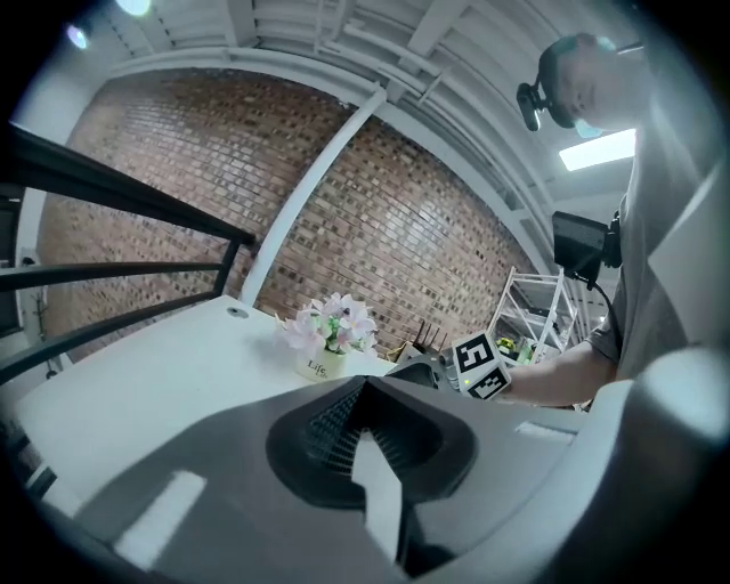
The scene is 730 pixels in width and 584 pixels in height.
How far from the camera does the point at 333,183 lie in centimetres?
111.9

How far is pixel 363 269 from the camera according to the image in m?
1.247

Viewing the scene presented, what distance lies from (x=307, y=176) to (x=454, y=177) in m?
1.331

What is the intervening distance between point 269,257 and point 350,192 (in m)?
0.728

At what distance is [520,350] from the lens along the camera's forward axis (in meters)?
1.315

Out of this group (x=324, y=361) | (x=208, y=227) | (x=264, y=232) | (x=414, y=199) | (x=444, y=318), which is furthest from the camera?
(x=444, y=318)

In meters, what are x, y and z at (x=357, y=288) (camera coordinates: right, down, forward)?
(-0.046, -0.014, 1.252)

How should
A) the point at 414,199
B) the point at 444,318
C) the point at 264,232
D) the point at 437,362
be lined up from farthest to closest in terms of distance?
1. the point at 444,318
2. the point at 414,199
3. the point at 264,232
4. the point at 437,362

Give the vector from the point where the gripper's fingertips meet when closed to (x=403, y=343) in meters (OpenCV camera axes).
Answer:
(0.324, 0.404, 1.291)

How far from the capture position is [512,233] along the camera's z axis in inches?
63.04

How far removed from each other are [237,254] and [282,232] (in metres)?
0.389

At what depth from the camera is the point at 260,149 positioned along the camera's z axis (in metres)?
0.949

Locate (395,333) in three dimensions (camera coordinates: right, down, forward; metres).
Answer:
(0.256, 0.358, 1.371)

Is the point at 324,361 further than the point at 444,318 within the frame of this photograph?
No

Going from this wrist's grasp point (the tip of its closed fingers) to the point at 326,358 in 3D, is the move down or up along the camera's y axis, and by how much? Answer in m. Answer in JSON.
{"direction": "down", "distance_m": 0.091}

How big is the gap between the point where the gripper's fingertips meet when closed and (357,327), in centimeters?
21.2

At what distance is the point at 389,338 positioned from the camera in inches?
53.66

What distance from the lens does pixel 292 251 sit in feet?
3.642

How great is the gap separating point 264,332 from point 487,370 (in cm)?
50.1

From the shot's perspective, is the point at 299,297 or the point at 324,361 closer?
the point at 324,361

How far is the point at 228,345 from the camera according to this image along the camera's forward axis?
303 millimetres

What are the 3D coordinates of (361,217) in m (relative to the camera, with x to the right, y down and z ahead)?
(-0.021, -0.529, 1.197)

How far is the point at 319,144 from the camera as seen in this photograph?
105.3cm

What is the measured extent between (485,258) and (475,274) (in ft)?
0.745

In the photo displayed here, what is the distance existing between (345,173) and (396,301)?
1050 mm

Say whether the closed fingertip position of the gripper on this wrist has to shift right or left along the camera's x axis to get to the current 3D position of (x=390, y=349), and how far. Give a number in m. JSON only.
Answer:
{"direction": "right", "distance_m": 0.214}
